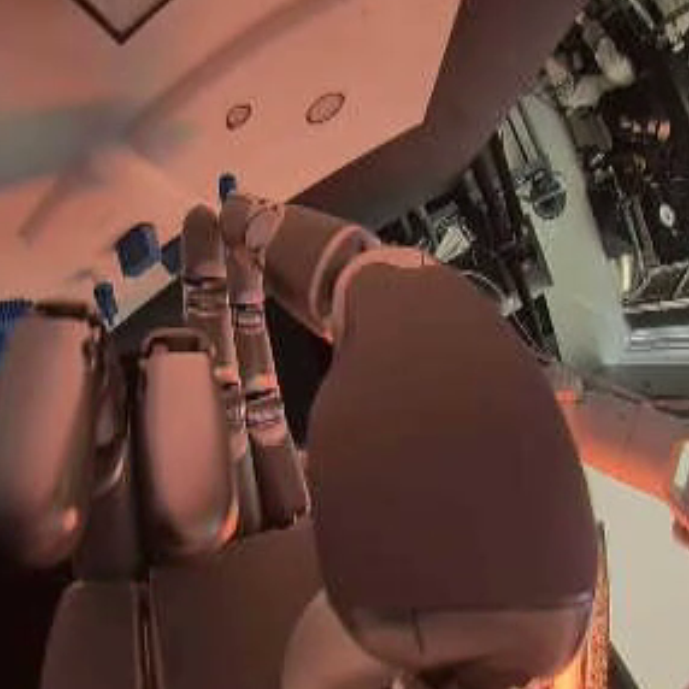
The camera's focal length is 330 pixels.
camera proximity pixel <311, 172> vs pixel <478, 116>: pixel <311, 172>
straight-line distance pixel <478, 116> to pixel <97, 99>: 34.3 centimeters
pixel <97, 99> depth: 7.5 centimeters
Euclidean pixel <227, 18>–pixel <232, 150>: 6.8 centimeters
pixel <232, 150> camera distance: 14.6 centimeters
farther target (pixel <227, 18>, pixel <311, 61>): pixel <311, 61>
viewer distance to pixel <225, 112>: 11.6 centimeters
